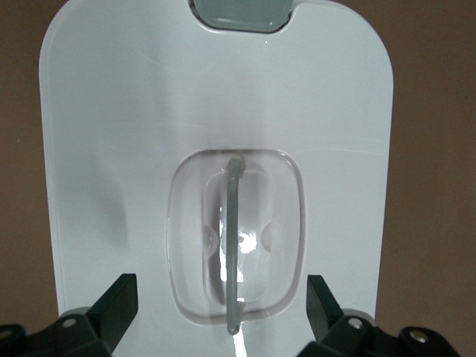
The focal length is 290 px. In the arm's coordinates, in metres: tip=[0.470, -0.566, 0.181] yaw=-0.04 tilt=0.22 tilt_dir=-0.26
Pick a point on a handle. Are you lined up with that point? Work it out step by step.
Handle: at (236, 161)
Going straight down, the gripper lands at: (213, 262)
Gap right in the picture: about 0.017 m
Gap up in the picture: about 0.071 m
Picture right, in the arm's axes = (cos(yaw), sin(yaw)) = (cos(-0.04), sin(-0.04)) = (0.999, -0.040)
Picture up, in the arm's axes = (-sin(yaw), cos(yaw)) = (0.040, 0.999)
Move = gap right * picture right + gap up * picture up = 0.017 * (0.999, -0.040) + 0.071 * (0.040, 0.999) = (0.020, 0.070) m
New position = tip + move = (0.470, -0.566) + (0.020, 0.070) = (0.490, -0.496) m
Length of the move = sqrt(0.020^2 + 0.070^2) = 0.073 m
Lined up (within 0.02 m)? 0.073 >= 0.02, so no
